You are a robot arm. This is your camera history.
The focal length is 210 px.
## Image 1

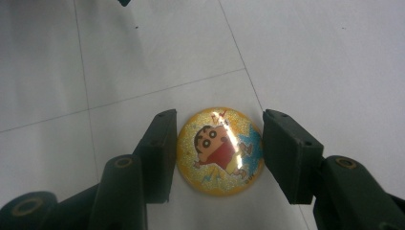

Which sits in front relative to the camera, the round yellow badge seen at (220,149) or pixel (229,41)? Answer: Pretty sure it's the round yellow badge seen at (220,149).
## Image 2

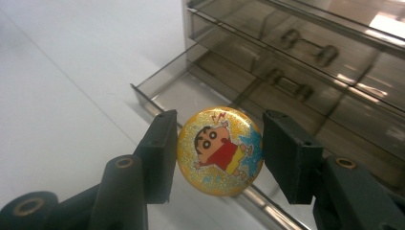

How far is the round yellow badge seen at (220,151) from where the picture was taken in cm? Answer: Looks like 8.5 cm.
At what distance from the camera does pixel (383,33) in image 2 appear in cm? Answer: Depth: 10.8 cm.
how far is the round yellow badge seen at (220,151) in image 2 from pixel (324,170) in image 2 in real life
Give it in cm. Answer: Roughly 3.7 cm.
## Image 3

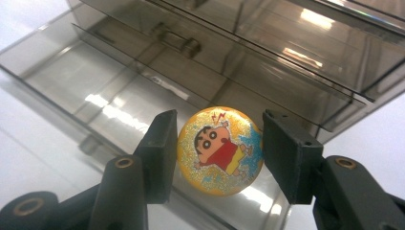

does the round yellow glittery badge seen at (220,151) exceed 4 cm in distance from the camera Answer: Yes.
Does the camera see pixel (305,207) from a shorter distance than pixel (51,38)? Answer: Yes.
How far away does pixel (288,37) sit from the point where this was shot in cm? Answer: Depth: 10.3 cm.
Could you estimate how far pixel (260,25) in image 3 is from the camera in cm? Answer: 10.6 cm, roughly.
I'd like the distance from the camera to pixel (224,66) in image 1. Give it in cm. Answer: Its depth is about 12.3 cm.
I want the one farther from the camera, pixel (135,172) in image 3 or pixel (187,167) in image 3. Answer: Pixel (187,167) in image 3 is deeper.
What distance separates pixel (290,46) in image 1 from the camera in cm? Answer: That's 12.7 cm.
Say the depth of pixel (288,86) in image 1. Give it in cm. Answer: That's 11.9 cm.
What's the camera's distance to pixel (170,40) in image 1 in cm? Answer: That's 12.9 cm.
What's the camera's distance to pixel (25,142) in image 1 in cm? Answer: Its depth is about 11.2 cm.
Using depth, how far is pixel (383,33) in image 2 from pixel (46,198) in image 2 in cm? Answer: roughly 16.0 cm
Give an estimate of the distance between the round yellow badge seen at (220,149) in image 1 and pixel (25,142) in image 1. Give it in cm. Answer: ~10.5 cm
